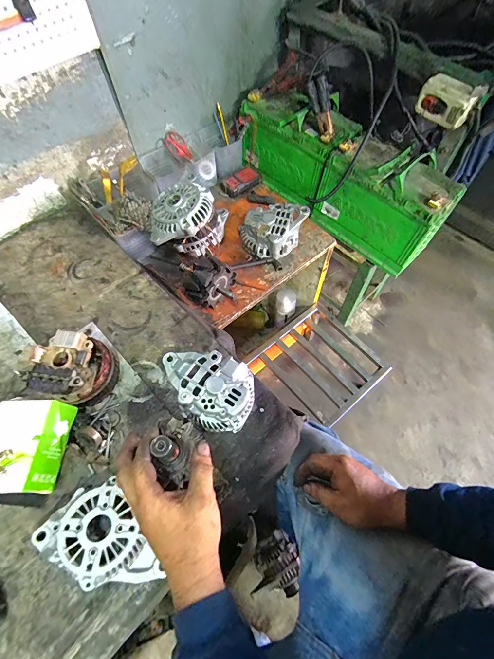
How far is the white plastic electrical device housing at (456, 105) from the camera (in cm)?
66.4
